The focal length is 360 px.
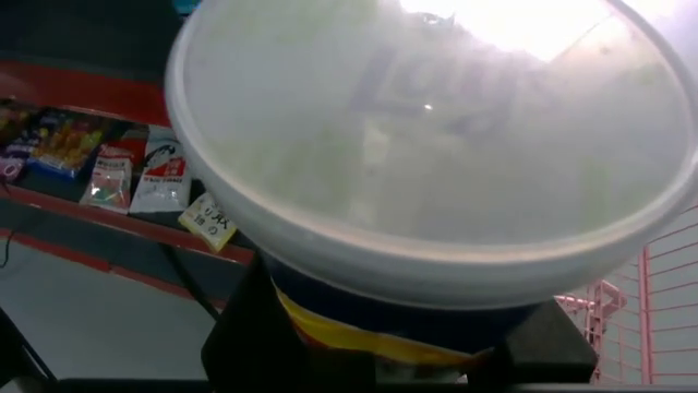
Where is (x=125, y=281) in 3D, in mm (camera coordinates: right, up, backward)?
(-769, -288, -1241)

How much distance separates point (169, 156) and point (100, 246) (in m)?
0.697

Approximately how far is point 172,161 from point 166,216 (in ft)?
0.399

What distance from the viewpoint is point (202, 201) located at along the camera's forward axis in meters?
0.734

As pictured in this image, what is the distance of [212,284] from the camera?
1.135m

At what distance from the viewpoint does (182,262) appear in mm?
1178

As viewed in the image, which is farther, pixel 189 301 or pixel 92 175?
pixel 189 301

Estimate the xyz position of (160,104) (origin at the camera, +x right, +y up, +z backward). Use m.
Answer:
(-0.178, 0.088, -0.339)

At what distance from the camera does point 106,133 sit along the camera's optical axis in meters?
0.867

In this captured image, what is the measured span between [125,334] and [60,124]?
67.0 centimetres

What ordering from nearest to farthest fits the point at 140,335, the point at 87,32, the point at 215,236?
the point at 87,32 → the point at 215,236 → the point at 140,335

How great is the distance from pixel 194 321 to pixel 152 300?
0.178m

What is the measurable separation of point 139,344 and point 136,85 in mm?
1085

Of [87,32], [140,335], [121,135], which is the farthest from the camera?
[140,335]

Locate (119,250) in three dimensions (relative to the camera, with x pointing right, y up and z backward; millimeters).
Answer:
(-779, -179, -1220)

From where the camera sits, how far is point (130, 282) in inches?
48.69

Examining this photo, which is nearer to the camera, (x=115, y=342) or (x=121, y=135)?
(x=121, y=135)

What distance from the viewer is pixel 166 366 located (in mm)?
1093

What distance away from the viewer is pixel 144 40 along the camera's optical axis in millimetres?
352

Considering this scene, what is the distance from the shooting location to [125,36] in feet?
1.180

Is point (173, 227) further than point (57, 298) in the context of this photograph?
No

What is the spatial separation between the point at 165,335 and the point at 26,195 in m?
0.554

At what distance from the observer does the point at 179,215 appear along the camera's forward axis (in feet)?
2.448
